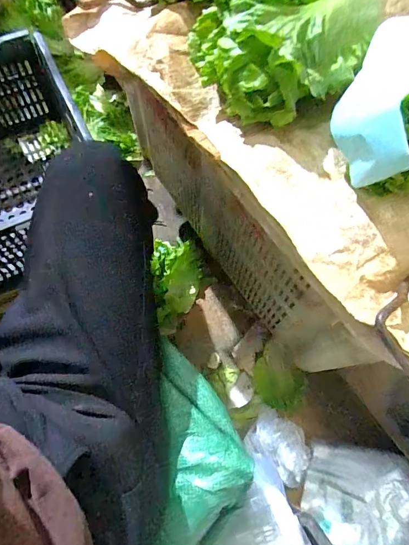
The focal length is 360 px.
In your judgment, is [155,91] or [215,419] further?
[215,419]

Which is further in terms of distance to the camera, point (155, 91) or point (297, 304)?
point (297, 304)

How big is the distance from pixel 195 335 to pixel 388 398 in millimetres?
402

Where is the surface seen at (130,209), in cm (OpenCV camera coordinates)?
(-14.3, -12.1, 69.4)

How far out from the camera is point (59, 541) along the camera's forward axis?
0.256 metres

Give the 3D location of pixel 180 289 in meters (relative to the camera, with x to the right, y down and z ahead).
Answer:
(-0.054, 0.039, 0.826)

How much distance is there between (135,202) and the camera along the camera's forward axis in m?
0.689

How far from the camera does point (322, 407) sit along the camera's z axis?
76.5 cm

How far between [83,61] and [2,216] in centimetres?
55.0

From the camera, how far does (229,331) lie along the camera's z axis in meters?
0.827

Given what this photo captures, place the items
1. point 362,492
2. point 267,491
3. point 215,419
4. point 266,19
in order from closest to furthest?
point 266,19, point 215,419, point 267,491, point 362,492

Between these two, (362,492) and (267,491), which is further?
(362,492)

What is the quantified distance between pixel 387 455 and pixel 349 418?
9.1 cm

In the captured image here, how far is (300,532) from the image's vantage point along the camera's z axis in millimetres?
488

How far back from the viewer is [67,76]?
1093 mm

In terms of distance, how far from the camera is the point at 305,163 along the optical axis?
1.184ft

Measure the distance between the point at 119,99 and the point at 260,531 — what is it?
1029mm

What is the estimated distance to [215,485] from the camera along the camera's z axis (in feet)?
1.292

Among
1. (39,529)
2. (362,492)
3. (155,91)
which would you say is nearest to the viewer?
(39,529)

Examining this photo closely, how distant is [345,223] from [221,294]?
1.696ft

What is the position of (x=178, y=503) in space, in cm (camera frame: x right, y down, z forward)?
(-2.7, 24.4, 39.7)

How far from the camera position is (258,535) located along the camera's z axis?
482mm

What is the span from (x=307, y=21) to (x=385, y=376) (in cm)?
62.7
